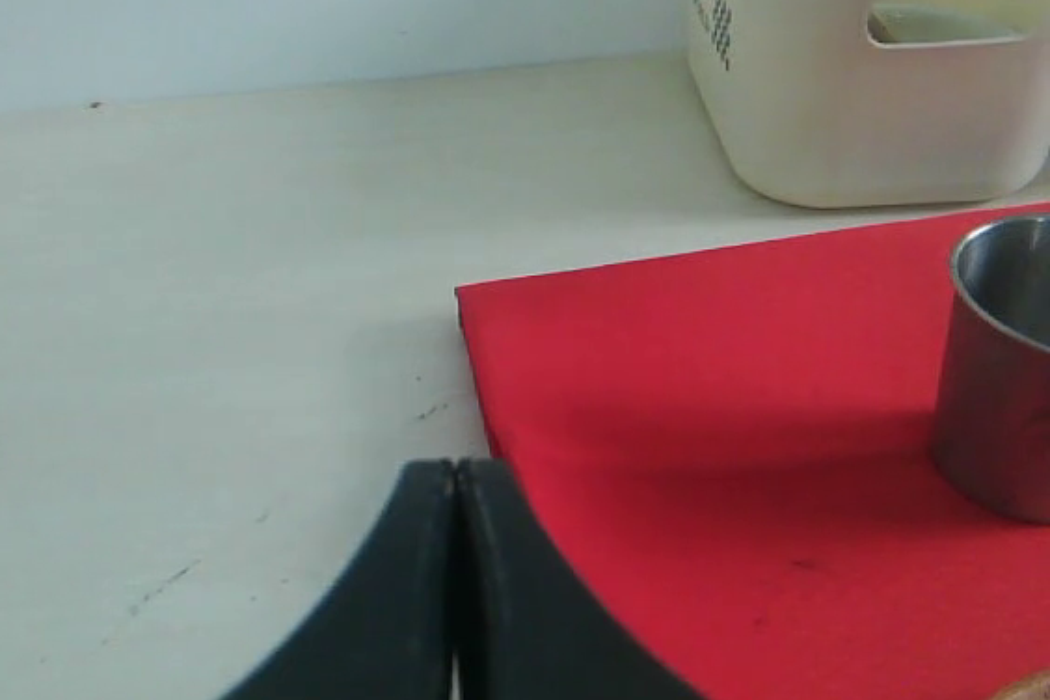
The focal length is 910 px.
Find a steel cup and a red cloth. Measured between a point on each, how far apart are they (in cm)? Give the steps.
Steel cup: pixel (1002, 365), depth ~ 27.3 cm
Red cloth: pixel (717, 438), depth ~ 33.9 cm
Gap across the image ~ 7.2 cm
Depth gap = 33.9 - 27.3 = 6.6 cm
Total distance = sqrt(gap across the image**2 + depth gap**2) = sqrt(7.2**2 + 6.6**2) = 9.8 cm
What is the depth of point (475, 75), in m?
0.662
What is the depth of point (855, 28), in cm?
41.4
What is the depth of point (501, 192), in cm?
52.2
